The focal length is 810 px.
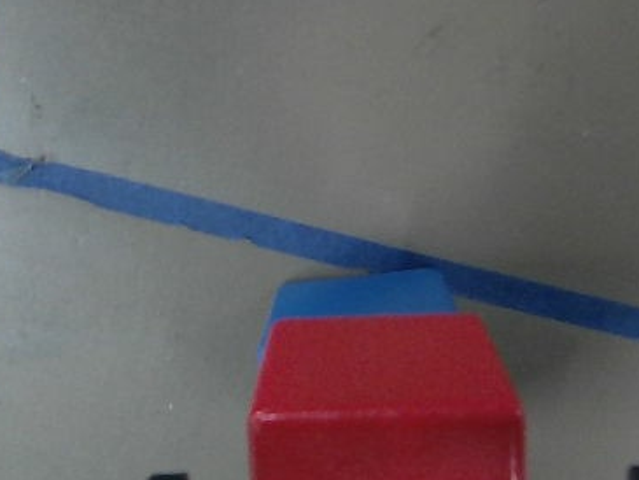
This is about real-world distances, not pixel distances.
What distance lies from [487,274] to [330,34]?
0.083m

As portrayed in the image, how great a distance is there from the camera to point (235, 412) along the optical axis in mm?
251

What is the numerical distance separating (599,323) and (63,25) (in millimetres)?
175

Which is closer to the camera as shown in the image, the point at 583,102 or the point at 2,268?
the point at 583,102

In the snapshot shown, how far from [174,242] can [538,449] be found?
0.417ft

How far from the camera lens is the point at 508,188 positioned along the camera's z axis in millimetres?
229

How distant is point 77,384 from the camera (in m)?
0.251

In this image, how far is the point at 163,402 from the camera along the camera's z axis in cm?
25.1

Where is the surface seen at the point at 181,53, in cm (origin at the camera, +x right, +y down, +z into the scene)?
(-3.8, -5.2, 22.4)

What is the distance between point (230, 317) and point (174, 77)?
7.2cm

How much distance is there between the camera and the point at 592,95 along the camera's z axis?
8.73 inches

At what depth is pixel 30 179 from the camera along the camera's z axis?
9.26 inches

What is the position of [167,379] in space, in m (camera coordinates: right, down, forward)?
(-0.046, 0.042, 0.249)

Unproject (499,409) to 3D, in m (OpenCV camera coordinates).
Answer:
(0.032, 0.030, 0.144)

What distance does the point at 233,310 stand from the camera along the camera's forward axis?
0.243m

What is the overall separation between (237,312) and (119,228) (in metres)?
0.042

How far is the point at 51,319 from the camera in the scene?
0.246 metres

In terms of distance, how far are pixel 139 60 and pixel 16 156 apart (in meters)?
0.045

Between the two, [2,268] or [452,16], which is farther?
[2,268]

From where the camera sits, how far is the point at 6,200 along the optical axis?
0.237 meters
